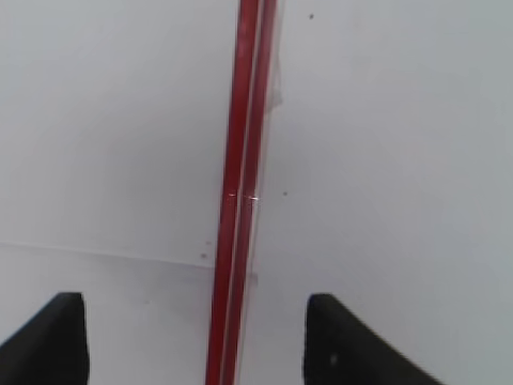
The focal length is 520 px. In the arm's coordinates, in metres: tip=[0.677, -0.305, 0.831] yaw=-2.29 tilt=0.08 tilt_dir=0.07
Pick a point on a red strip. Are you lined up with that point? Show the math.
Red strip: at (243, 218)
Going straight down, the gripper lands at: (205, 236)
Gap right in the image ~ 0.013 m
Gap up in the image ~ 0.007 m
Image right, in the arm's axes = (cos(yaw), sin(yaw)) = (cos(-2.29), sin(-2.29)) = (-0.659, -0.752)
Image up, in the arm's axes = (-sin(yaw), cos(yaw)) = (0.752, -0.659)
Move = gap right * image right + gap up * image up = 0.013 * (-0.659, -0.752) + 0.007 * (0.752, -0.659) = (-0.003, -0.014) m
Goal = tip + move = (0.677, -0.305) + (-0.003, -0.014) = (0.674, -0.319) m
Length of the move = sqrt((-0.003)**2 + (-0.014)**2) = 0.014 m
Lined up (within 0.02 m)? 0.014 < 0.02, so yes
